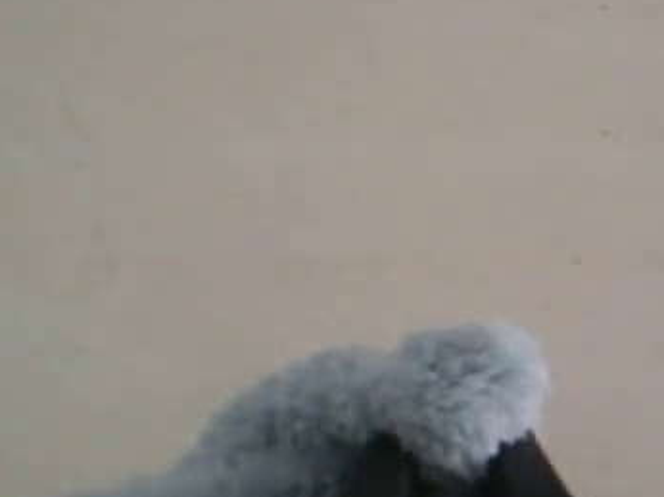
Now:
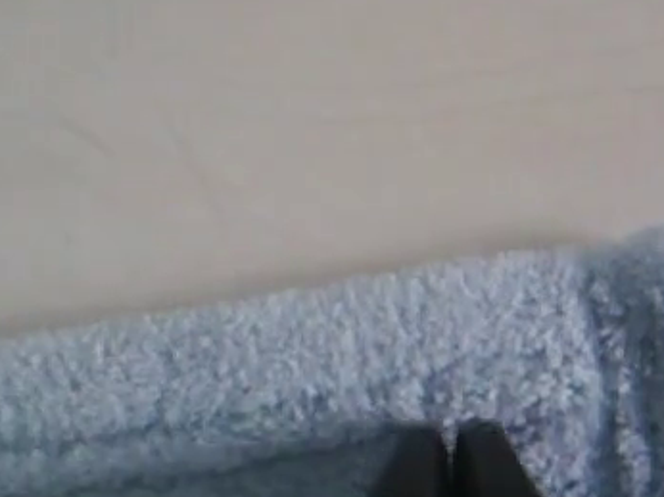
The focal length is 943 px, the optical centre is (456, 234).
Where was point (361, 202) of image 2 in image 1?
[192, 165]
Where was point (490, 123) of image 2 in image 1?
[268, 132]
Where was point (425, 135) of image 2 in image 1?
[231, 134]
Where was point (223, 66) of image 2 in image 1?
[111, 86]
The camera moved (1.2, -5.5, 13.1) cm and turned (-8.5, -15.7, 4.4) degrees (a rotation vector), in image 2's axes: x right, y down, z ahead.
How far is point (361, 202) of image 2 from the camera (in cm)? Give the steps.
Match in image 1: (192, 165)
Lens distortion: small
Without the rotation = (192, 165) rotated by (8.5, 15.7, -4.4) degrees = (445, 37)
Shift in y = 37 − 202 = -165 px
Pixels from centre = 37 − 234 = -197 px
Depth = (focal length × move down − pixels from centre × move ahead) / shift = (943 × (-5.5) − (-197) × 13.1) / (-165) = (-5186.5 − (-2580.7)) / (-165) = -2605.8 / (-165) = 15.8 cm
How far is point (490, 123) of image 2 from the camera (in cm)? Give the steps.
Match in image 1: (268, 132)
Lens distortion: small
Without the rotation = (268, 132) rotated by (8.5, 15.7, -4.4) degrees = (515, -5)
Shift in y = -5 − 123 = -128 px
Pixels from centre = -5 − 234 = -239 px
Depth = (focal length × move down − pixels from centre × move ahead) / shift = (943 × (-5.5) − (-239) × 13.1) / (-128) = (-5186.5 − (-3130.9)) / (-128) = -2055.6 / (-128) = 16.1 cm
